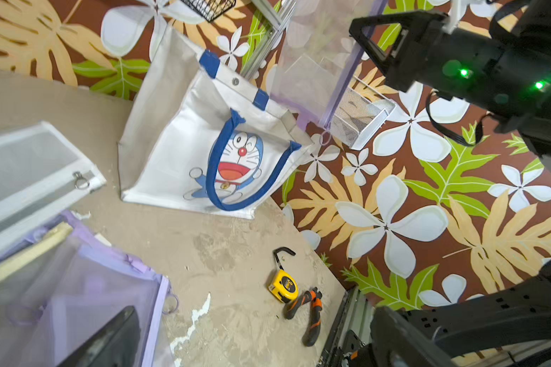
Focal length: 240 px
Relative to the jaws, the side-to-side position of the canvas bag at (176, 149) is 0.126 meters to the left.
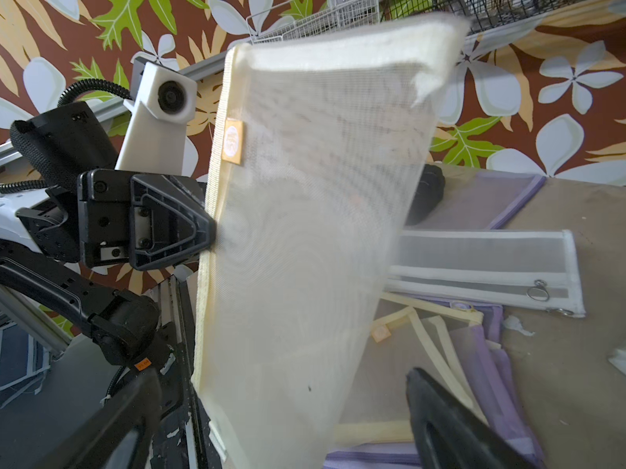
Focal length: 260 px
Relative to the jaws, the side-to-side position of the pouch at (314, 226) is 0.014 meters to the right.
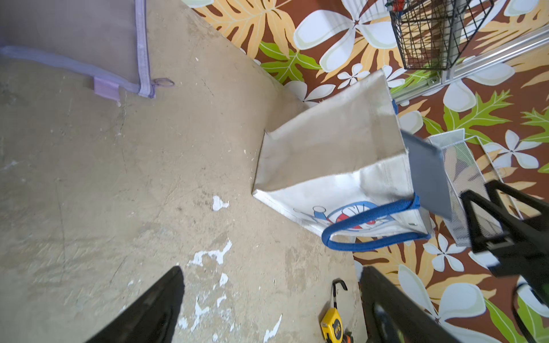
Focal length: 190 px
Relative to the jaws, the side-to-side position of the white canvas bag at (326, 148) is 0.086 meters to the right.
